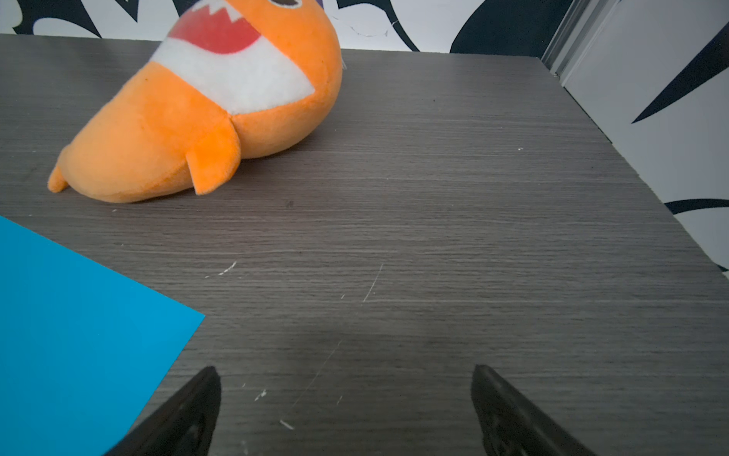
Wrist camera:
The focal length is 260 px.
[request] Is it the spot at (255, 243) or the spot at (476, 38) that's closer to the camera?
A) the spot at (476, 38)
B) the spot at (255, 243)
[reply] B) the spot at (255, 243)
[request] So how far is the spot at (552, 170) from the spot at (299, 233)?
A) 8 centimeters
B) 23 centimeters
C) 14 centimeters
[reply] B) 23 centimeters
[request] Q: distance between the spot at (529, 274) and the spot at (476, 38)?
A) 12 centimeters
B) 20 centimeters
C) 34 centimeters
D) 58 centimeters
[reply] C) 34 centimeters
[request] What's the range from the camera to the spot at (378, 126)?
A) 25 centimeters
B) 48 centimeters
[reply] A) 25 centimeters
